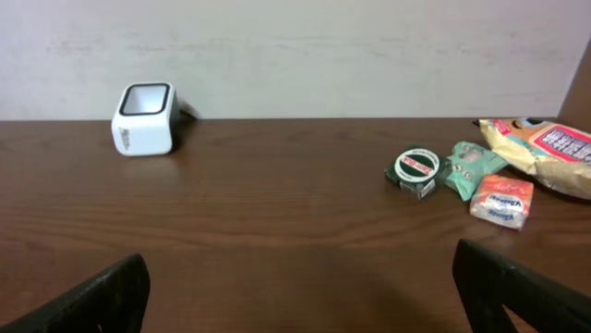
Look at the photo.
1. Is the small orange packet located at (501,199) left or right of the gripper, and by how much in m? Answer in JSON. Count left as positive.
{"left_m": -0.239}
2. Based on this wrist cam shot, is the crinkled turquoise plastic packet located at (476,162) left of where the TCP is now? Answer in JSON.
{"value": false}
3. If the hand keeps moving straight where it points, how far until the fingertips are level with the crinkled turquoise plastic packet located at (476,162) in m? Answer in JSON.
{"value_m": 0.305}
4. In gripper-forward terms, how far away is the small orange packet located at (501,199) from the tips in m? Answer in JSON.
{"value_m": 0.225}
